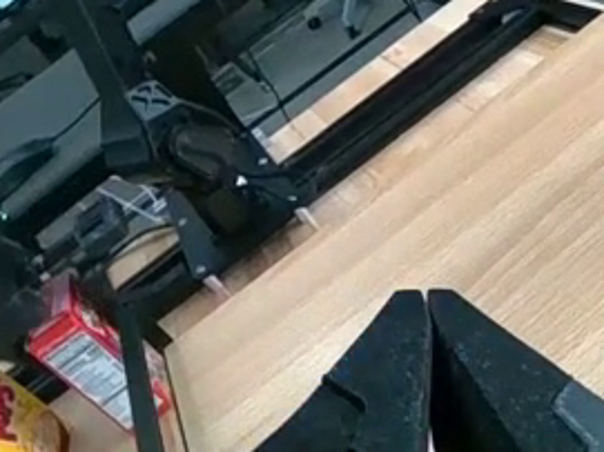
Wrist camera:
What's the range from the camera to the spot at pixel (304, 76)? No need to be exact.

roughly 3.13 meters

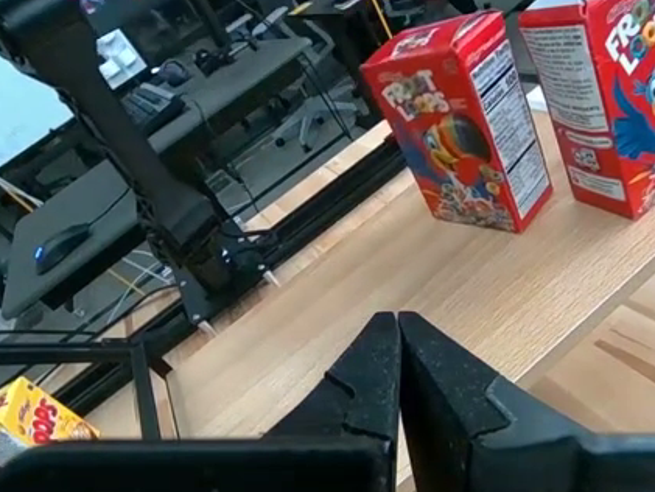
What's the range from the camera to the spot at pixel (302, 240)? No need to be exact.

roughly 0.72 meters

